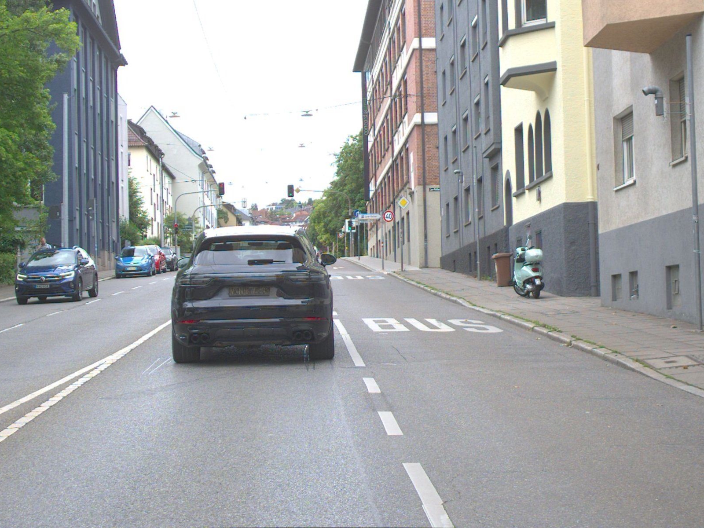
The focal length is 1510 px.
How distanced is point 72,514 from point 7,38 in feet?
146

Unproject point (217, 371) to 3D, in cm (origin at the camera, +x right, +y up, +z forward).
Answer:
(-159, -125, 1774)

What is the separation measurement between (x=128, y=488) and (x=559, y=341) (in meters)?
13.7

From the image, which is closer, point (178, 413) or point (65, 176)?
point (178, 413)

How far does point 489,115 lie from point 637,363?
1299 inches

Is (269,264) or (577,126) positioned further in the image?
(577,126)

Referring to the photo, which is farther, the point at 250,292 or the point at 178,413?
the point at 250,292

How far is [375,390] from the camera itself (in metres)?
15.4

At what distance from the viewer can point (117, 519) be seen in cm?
874

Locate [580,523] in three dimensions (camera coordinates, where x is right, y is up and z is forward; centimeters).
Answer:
(128, -144, 846)

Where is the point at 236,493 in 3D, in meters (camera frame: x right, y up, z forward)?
(-0.73, -1.44, 9.52)

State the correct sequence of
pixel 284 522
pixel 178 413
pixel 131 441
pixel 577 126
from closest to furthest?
pixel 284 522
pixel 131 441
pixel 178 413
pixel 577 126

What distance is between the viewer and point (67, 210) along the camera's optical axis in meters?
59.6

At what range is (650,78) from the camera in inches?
1031

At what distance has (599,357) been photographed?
19.8 metres

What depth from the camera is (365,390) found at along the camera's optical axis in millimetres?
15421

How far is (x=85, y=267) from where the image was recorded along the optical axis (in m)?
41.5

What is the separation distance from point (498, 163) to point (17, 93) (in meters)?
18.8

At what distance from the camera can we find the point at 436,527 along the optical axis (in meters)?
8.35

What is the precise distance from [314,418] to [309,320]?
13.9 feet

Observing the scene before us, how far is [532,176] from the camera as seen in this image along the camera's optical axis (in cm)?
4141

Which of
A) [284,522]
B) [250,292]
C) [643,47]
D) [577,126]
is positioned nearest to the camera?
[284,522]

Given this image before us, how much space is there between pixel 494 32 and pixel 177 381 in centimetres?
3185
